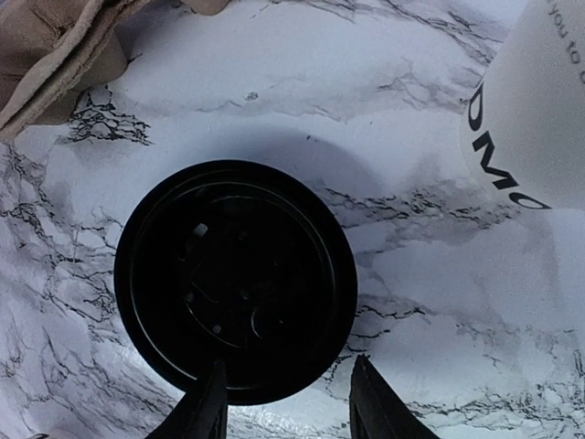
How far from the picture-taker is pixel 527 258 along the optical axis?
119mm

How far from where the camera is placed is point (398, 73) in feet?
0.437

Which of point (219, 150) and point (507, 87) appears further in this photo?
point (219, 150)

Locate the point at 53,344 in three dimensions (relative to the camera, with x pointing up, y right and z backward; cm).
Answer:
(-7.7, -14.0, -14.5)

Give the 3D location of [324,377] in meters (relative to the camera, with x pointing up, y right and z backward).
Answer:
(-0.071, 0.018, -0.126)

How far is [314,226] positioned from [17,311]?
201 millimetres

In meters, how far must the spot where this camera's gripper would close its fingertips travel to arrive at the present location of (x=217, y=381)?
0.024

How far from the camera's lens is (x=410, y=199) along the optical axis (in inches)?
5.05

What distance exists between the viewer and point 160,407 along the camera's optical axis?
0.134 m

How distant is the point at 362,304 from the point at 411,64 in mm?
115

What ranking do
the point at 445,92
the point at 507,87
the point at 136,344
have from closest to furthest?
1. the point at 507,87
2. the point at 136,344
3. the point at 445,92

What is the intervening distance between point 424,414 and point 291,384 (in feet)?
0.241

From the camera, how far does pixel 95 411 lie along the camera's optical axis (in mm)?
138

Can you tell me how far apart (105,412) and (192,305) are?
98 mm

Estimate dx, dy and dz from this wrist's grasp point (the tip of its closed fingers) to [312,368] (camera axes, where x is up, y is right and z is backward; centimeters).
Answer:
(-0.1, 0.8, -0.9)

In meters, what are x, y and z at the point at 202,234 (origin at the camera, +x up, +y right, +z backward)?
(-0.007, -0.034, -0.129)

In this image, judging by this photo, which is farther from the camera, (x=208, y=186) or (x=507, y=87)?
(x=208, y=186)

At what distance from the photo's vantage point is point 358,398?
0.081 meters

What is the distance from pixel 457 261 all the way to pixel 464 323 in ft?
0.095

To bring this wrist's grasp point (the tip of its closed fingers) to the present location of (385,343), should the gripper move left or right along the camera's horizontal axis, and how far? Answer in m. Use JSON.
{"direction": "right", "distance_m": 0.042}

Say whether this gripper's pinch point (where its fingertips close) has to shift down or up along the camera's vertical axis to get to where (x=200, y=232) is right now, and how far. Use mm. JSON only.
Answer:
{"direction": "up", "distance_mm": 45}

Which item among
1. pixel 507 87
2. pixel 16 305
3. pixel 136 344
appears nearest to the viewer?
pixel 507 87

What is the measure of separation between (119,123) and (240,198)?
8.8 centimetres

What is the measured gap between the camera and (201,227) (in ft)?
0.421

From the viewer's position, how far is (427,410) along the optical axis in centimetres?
11.9

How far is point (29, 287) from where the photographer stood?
0.491ft

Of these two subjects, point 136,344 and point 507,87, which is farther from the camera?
point 136,344
